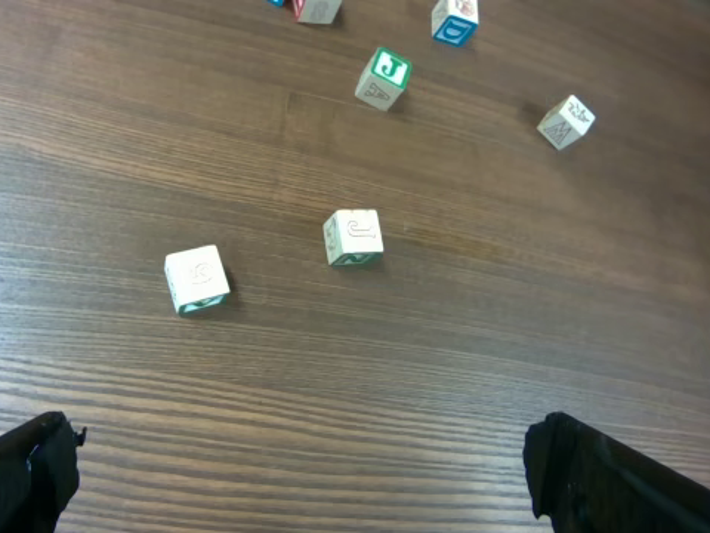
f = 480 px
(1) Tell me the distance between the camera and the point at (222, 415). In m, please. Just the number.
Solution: 0.280
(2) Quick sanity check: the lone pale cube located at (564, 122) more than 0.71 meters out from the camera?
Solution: No
